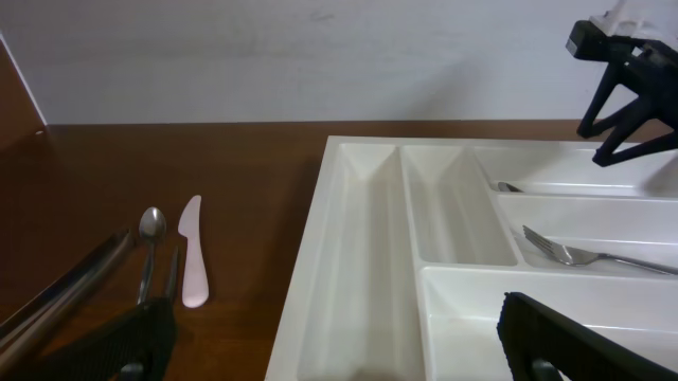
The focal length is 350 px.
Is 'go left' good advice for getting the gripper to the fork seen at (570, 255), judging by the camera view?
no

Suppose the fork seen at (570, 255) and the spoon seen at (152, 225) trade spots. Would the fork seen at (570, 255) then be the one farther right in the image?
no

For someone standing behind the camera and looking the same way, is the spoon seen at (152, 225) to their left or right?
left

